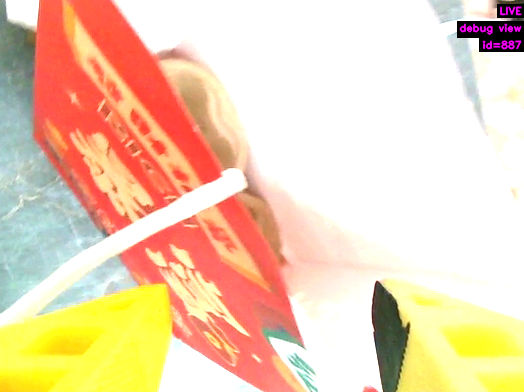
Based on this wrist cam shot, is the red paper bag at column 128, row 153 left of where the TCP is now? Yes.
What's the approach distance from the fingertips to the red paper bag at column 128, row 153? Something like 7.5 centimetres.
